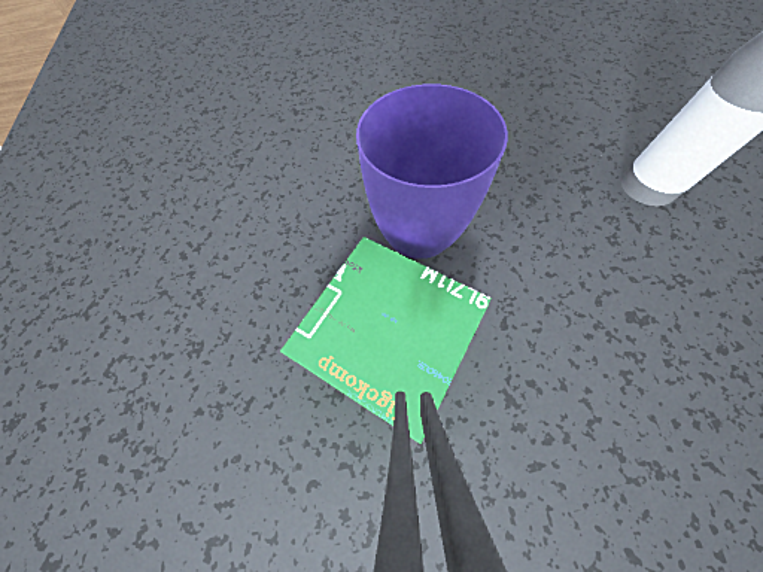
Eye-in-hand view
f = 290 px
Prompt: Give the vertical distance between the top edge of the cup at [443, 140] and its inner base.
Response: 9.0 cm

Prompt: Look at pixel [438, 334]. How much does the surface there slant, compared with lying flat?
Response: 0°

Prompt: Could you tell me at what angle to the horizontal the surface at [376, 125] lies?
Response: 89°

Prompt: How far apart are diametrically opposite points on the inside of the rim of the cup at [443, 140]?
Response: 7.9 cm

